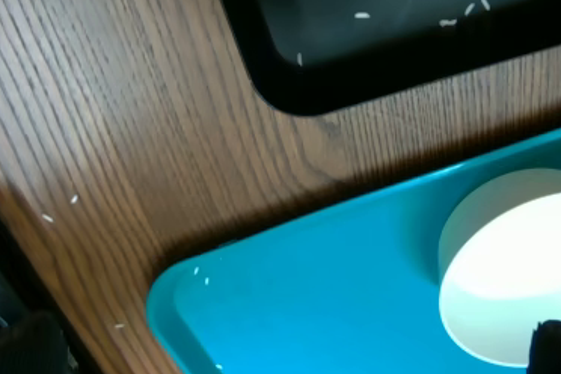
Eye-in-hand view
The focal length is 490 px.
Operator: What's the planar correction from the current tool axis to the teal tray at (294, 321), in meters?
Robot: left by 0.002 m, down by 0.167 m
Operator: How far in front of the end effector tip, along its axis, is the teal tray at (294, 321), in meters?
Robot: 0.179 m
